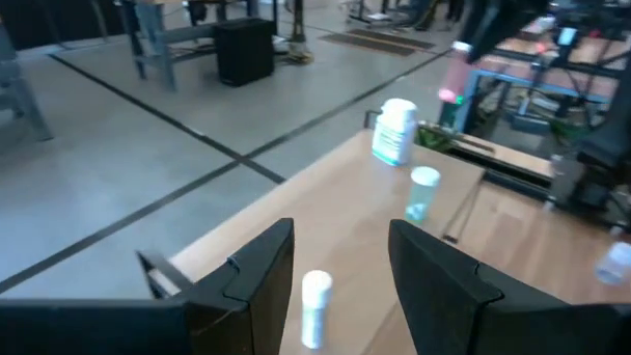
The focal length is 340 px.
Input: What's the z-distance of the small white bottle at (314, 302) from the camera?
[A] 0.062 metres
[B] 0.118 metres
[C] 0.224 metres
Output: C
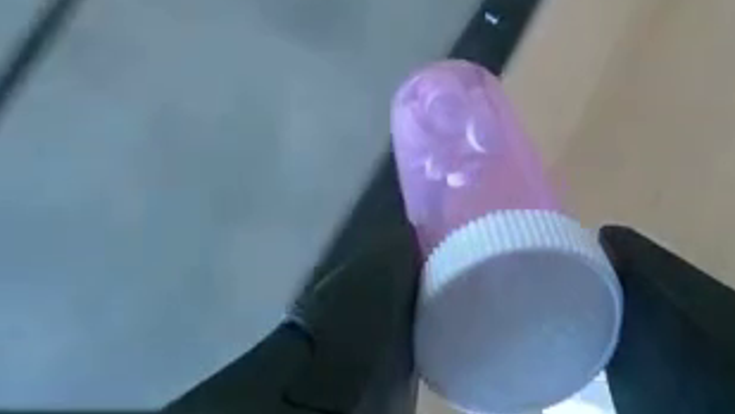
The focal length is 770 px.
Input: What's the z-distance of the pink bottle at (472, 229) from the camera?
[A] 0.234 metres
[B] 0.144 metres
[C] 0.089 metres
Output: C
